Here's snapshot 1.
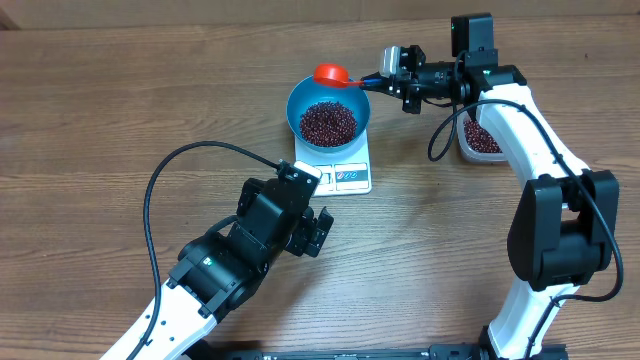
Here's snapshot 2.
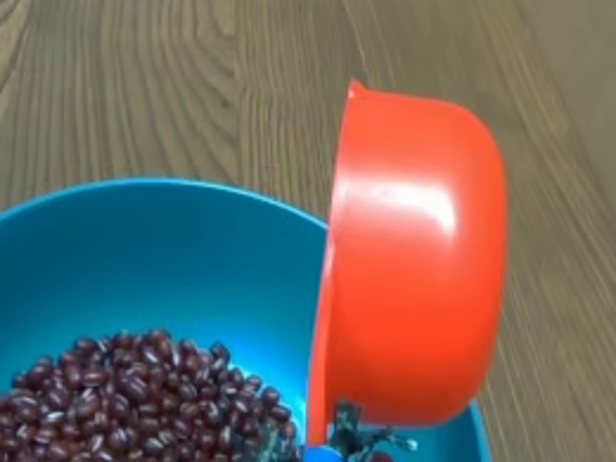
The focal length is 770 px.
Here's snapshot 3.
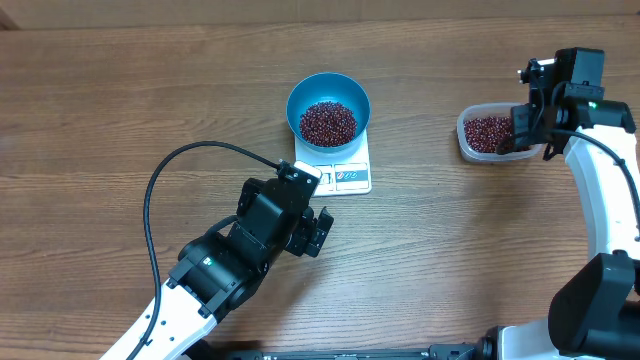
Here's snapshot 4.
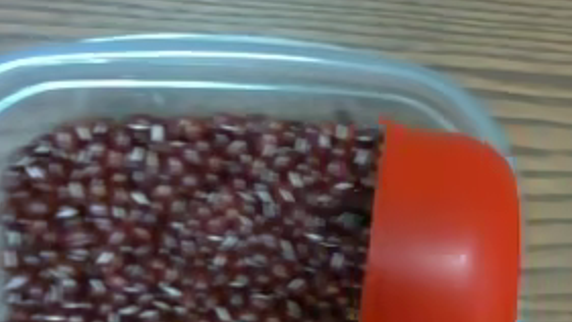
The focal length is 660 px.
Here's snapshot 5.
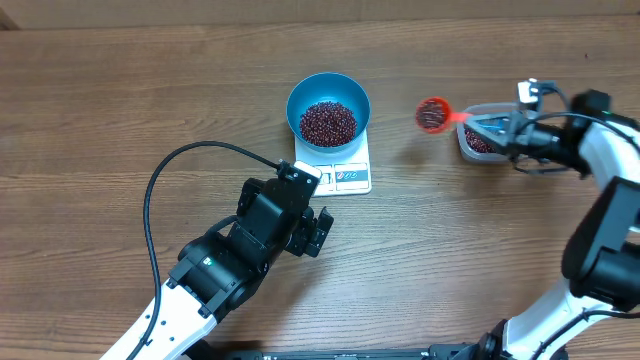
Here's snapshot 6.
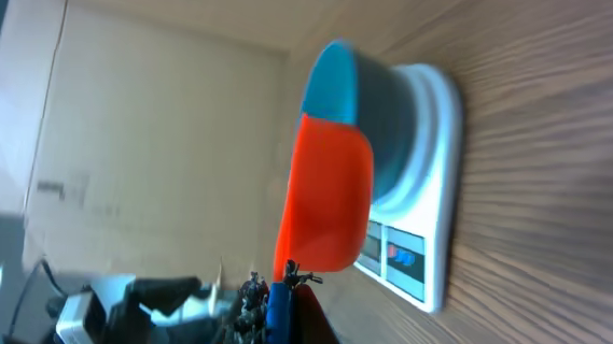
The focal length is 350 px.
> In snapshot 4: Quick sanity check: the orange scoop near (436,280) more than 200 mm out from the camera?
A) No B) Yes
A
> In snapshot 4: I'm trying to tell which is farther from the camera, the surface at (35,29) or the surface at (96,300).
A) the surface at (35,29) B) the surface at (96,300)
A
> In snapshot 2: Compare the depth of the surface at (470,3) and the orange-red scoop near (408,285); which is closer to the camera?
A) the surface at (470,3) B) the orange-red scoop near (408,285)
B
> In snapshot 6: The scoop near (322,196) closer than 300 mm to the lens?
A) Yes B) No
A
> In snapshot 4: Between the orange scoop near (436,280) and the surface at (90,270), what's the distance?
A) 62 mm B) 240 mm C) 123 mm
C
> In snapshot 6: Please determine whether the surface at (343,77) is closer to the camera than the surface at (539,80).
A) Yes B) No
B
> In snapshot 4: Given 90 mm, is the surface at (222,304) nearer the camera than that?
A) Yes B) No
B
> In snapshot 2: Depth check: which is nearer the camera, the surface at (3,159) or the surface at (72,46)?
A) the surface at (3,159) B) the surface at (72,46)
A
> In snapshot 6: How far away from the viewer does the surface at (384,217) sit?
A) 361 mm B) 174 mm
A
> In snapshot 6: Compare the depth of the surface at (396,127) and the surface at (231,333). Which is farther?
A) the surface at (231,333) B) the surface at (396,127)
B
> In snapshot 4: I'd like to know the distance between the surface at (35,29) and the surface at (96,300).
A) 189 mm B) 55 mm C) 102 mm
C
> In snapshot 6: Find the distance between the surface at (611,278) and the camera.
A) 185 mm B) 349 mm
A
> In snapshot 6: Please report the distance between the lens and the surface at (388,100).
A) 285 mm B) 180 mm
A
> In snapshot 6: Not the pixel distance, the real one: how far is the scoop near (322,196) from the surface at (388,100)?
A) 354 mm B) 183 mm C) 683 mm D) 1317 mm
B
